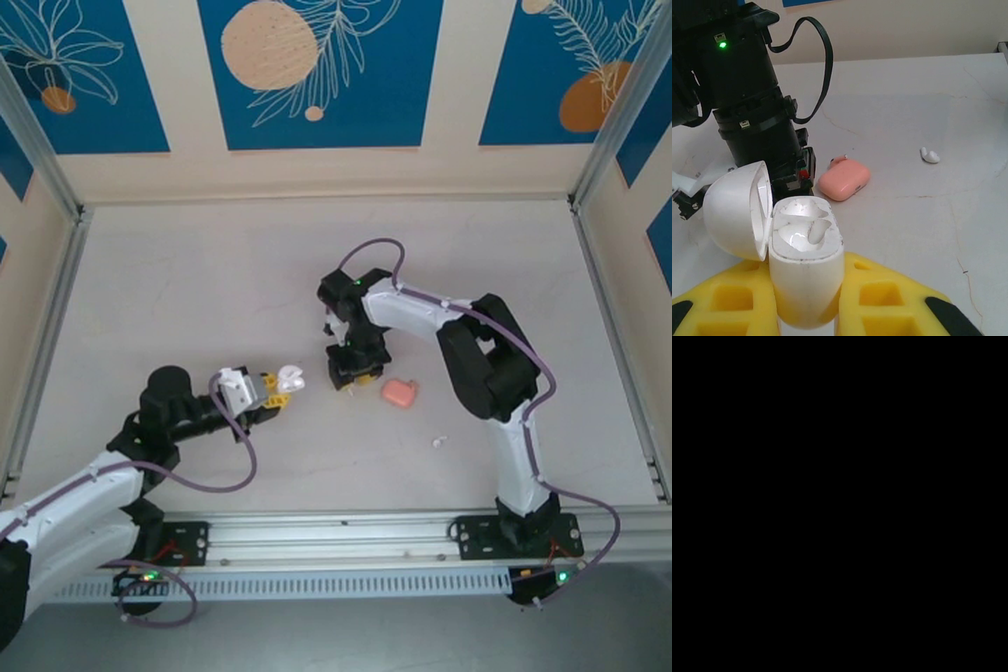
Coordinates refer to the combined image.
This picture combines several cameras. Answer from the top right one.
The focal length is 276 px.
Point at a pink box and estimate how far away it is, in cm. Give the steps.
Pixel: (846, 179)
Endpoints: (827, 169), (859, 191)
Apparent span = sqrt((859 - 827)^2 + (191 - 169)^2) = 39 px
Actual span ≈ 4.7 cm
Distance = focal length * actual span / apparent span = 276 * 4.7 / 39 = 33.3 cm
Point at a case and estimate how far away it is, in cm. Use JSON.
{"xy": [804, 290], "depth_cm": 6.6}
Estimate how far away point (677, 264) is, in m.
0.292
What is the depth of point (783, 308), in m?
0.070
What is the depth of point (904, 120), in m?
0.423
